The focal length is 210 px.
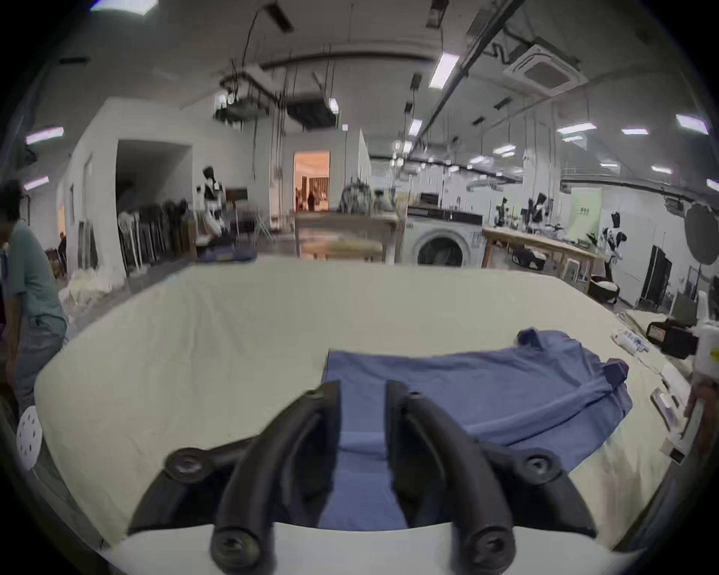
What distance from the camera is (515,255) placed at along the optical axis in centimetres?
363.0

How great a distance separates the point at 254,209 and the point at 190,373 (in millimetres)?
5888

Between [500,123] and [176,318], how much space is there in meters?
9.03

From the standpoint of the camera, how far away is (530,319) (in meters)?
0.53

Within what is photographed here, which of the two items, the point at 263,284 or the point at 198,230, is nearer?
the point at 263,284

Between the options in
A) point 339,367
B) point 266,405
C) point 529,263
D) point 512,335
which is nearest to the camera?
point 266,405

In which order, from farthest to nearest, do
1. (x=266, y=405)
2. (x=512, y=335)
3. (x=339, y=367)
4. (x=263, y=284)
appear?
(x=263, y=284), (x=512, y=335), (x=339, y=367), (x=266, y=405)

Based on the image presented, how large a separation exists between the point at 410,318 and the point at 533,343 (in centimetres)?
31.6

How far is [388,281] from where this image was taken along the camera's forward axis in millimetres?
770

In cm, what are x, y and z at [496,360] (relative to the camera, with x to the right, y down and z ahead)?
(27.8, 14.8, 36.1)

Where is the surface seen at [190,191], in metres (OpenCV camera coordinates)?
(-3.657, -2.097, 3.339)

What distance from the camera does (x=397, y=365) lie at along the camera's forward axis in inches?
14.19

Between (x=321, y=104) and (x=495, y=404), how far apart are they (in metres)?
5.83

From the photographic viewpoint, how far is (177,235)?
10.443 feet

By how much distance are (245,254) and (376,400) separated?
88.2 cm

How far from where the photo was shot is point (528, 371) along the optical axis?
327 mm

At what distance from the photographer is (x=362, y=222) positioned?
60.29 inches

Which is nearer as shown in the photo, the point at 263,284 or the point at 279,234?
the point at 263,284

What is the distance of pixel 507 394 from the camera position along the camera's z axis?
0.29 meters

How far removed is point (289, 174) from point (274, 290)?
6.44m

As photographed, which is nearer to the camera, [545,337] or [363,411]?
[363,411]

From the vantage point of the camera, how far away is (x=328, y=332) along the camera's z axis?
45.5 centimetres

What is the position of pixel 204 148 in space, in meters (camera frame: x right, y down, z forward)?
(-3.541, -3.192, 3.317)
